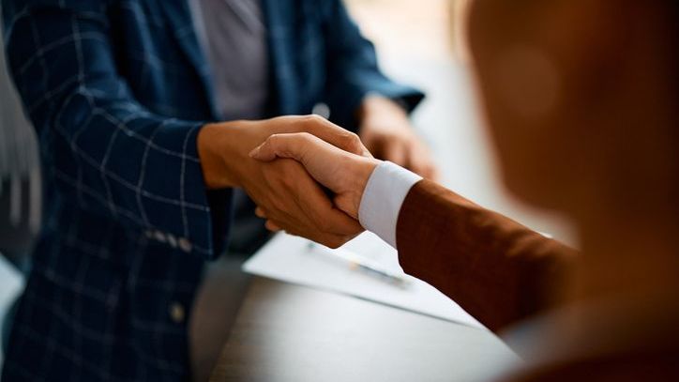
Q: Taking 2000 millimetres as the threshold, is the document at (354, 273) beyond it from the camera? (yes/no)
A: no
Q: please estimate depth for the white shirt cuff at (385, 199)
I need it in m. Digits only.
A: 1.026
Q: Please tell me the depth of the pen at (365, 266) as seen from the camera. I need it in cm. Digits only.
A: 116.5
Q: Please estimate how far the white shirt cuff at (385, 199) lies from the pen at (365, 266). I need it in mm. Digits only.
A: 161
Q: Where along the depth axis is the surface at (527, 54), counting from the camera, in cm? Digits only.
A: 83.0
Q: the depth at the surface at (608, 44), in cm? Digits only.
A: 79.0
